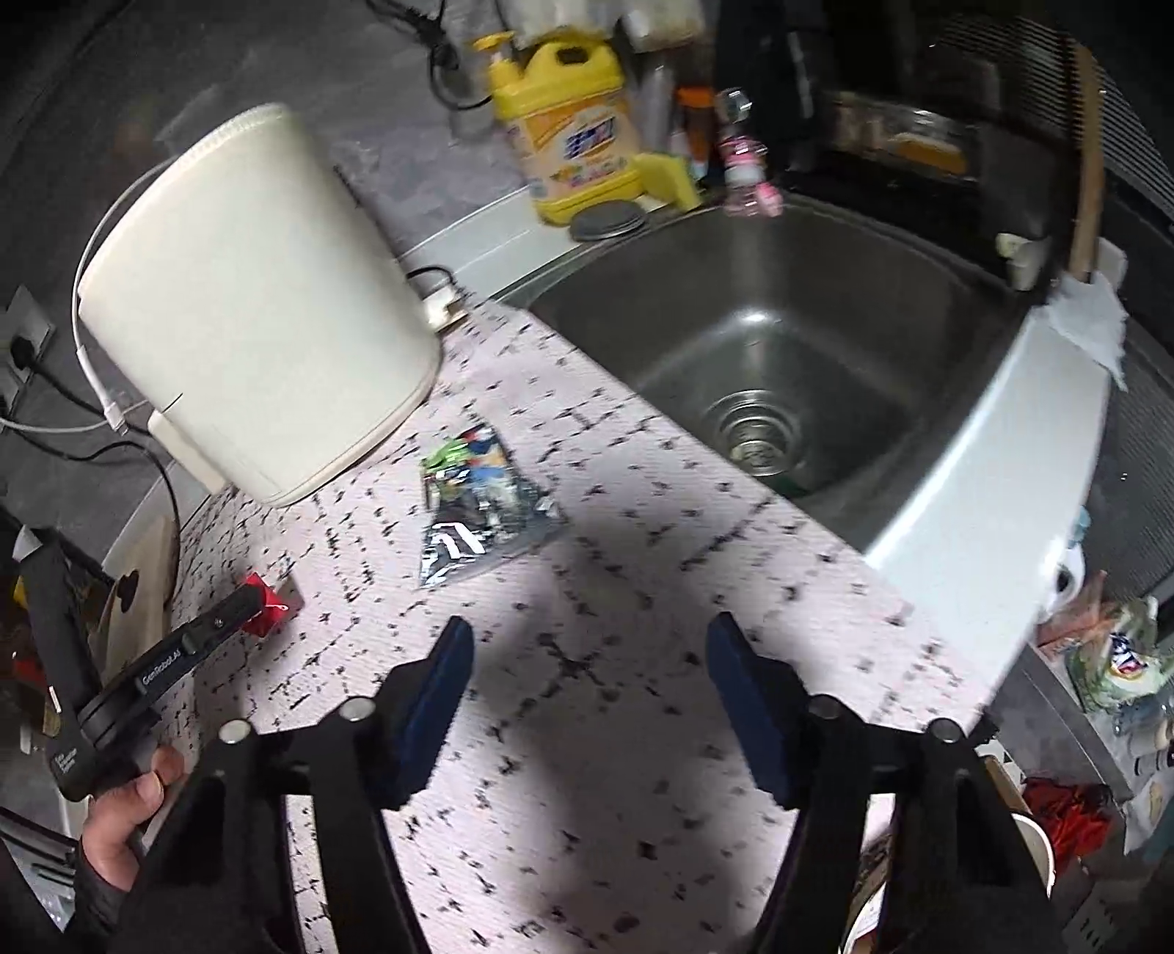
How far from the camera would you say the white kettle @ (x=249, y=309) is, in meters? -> approx. 0.185 meters
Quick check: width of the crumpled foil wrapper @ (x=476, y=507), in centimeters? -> approx. 6.6 centimeters
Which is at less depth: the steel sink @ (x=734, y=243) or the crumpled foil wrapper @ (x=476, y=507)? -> the crumpled foil wrapper
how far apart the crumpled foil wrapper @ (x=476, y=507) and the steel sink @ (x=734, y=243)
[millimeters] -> approx. 395 millimeters
